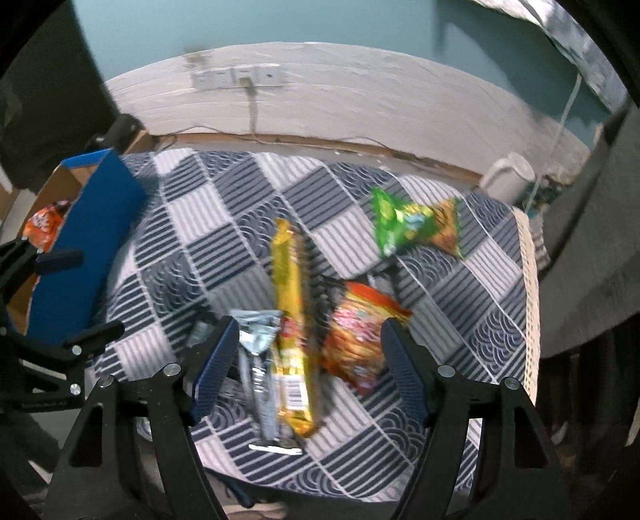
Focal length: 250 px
1. Point (320, 221) is how far from the camera? Measure in meters. Tell me briefly.
It's about 0.309 m away.
2. Tell me the distance from the viewpoint to point (463, 307). Measure in meters. Tell me briefly.
Approximately 0.262 m.
3. How far does the camera sit from point (296, 179)? Measure in meters. Tell me briefly.
I'd say 0.320 m.
4. Which is at a greater distance from the camera, point (253, 147) or point (149, 179)? Tell me briefly.
Point (253, 147) is the more distant one.
